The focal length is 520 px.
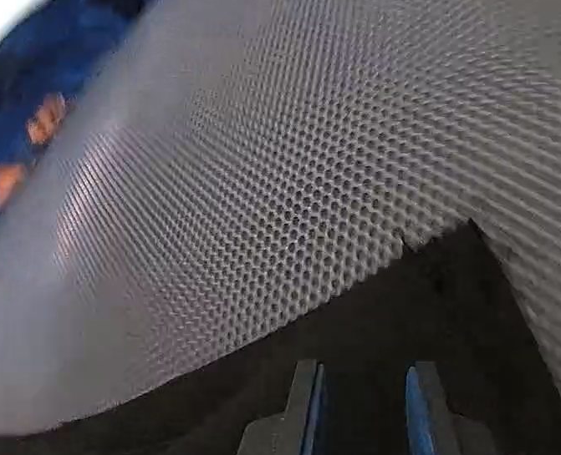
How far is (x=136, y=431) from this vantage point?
25.2 cm

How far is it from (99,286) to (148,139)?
10.2cm

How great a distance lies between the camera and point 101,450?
0.887 ft

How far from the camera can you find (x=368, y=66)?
22.8 cm

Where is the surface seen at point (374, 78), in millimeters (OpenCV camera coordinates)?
(40, -67, 222)

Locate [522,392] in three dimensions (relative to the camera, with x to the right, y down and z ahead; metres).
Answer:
(0.071, 0.050, 0.137)

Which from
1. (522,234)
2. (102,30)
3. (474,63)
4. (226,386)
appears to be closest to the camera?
(522,234)

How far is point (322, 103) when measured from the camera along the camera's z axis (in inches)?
9.39

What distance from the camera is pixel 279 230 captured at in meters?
0.23

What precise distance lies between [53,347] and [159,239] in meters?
0.14

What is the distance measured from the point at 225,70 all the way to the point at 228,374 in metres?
0.18

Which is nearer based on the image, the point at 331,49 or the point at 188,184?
the point at 331,49

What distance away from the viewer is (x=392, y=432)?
159 mm

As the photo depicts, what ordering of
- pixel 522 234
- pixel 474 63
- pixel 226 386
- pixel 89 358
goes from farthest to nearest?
pixel 89 358 → pixel 226 386 → pixel 474 63 → pixel 522 234

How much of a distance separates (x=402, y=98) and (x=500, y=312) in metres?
0.10

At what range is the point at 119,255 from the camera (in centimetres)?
31.7

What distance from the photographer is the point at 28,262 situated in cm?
43.2

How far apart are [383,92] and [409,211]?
60 millimetres

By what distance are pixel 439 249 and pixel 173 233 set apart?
15.8 cm

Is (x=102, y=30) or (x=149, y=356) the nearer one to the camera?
(x=149, y=356)

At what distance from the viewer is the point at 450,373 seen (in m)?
0.15

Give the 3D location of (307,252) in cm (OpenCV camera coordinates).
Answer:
(1.1, 1.0, 21.4)
